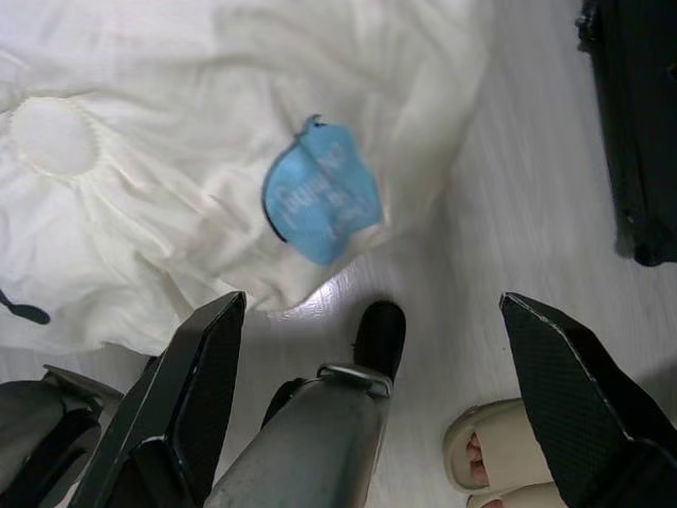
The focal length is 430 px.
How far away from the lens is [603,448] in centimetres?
7.3

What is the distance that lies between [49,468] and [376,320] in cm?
39.1

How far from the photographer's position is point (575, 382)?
80 mm

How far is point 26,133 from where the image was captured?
0.179 meters

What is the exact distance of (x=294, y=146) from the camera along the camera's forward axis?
0.203 m

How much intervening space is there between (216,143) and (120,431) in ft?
0.540

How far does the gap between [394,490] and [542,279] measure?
0.376 meters

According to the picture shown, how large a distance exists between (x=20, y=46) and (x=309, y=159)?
121 millimetres

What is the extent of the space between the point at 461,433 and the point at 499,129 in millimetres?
437

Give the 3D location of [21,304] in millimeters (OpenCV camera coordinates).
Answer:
(-155, 26, 208)

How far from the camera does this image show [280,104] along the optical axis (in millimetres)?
206

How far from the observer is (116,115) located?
0.608 feet

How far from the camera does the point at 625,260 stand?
62.8 cm

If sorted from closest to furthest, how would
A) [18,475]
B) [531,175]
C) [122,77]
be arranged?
1. [122,77]
2. [18,475]
3. [531,175]

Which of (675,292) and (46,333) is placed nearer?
(46,333)

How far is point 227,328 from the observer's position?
9.7cm

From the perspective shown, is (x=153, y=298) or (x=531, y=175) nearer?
(x=153, y=298)

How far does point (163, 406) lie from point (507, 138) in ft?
2.143

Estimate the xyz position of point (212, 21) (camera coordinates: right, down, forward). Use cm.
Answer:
(-5.5, -9.9, 18.4)

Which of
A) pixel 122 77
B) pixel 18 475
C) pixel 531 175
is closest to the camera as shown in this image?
pixel 122 77

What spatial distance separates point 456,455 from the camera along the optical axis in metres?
0.581

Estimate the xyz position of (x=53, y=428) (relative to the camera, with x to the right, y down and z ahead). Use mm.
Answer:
(-228, 142, 340)

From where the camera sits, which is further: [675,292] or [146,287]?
[675,292]
